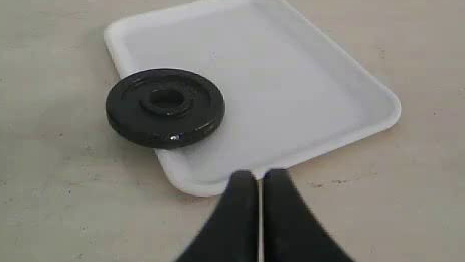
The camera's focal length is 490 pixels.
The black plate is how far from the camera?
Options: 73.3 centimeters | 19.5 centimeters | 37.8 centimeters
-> 37.8 centimeters
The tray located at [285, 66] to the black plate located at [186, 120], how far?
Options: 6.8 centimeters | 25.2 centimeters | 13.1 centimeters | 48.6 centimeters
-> 13.1 centimeters
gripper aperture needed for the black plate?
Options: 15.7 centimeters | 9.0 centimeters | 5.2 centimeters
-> 9.0 centimeters
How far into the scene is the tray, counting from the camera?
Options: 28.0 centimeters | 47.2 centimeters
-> 47.2 centimeters
